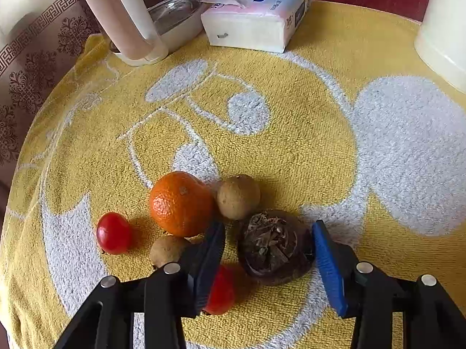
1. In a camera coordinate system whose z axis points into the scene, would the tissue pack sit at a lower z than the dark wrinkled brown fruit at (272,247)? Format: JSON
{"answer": "no"}
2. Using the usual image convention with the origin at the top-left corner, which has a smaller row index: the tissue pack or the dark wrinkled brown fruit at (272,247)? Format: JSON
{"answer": "the tissue pack"}
